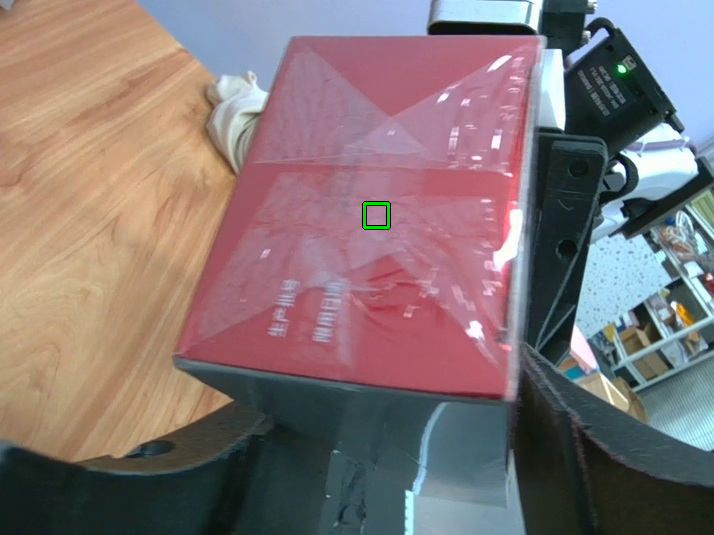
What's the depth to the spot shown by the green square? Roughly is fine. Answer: The depth is 79 millimeters.
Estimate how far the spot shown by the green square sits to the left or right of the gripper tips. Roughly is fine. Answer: Something like 7 millimeters to the left.
